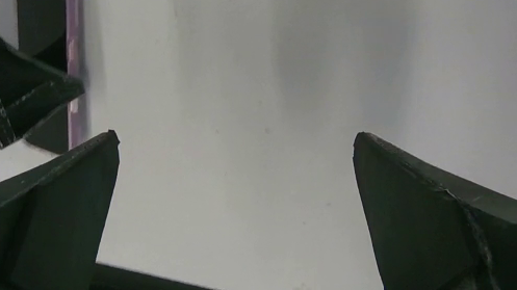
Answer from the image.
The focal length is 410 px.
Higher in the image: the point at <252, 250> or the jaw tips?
the jaw tips

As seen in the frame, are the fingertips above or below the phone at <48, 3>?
below

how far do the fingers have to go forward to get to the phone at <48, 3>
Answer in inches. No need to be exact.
8

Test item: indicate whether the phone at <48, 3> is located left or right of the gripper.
left

